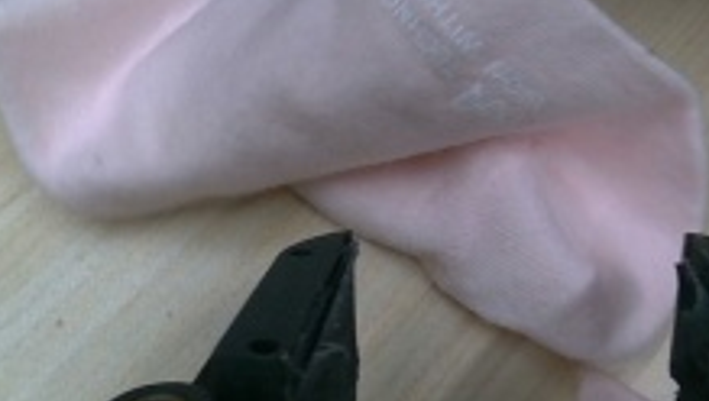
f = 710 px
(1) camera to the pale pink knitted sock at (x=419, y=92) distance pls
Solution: 104 millimetres, roughly.
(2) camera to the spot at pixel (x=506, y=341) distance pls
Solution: 123 millimetres, roughly.
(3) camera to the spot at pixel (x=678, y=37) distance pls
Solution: 146 millimetres, roughly.
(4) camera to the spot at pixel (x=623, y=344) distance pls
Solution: 120 millimetres, roughly.
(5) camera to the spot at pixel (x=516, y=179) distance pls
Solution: 118 millimetres, roughly.
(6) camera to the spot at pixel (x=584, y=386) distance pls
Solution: 119 millimetres, roughly.
